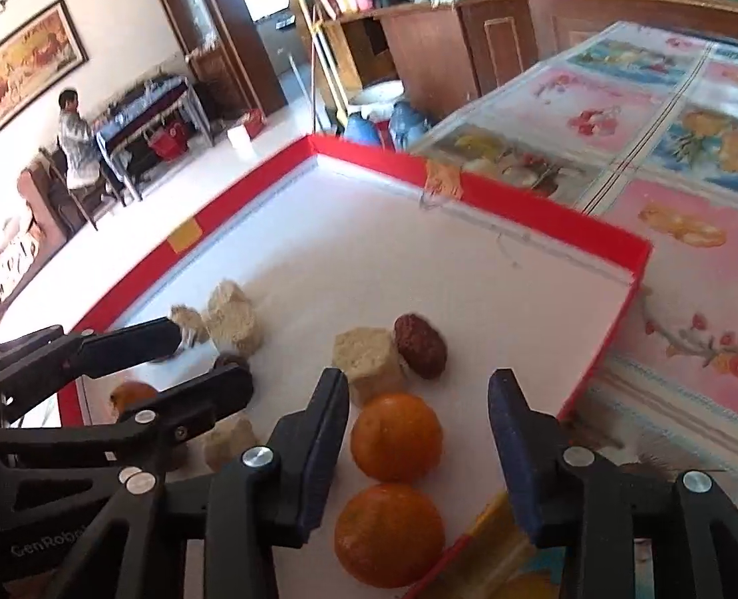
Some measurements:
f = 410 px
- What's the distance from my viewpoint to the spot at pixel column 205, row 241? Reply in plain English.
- Depth: 0.28 metres.
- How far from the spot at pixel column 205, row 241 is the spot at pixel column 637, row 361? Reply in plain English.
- Straight line: 0.28 metres.
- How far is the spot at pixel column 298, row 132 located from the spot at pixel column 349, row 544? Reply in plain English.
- Straight line: 2.91 metres.
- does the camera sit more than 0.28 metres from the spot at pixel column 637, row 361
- No.
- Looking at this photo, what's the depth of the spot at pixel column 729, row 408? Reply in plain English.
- 0.11 metres, roughly.
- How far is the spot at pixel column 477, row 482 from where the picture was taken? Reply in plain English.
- That's 0.13 metres.
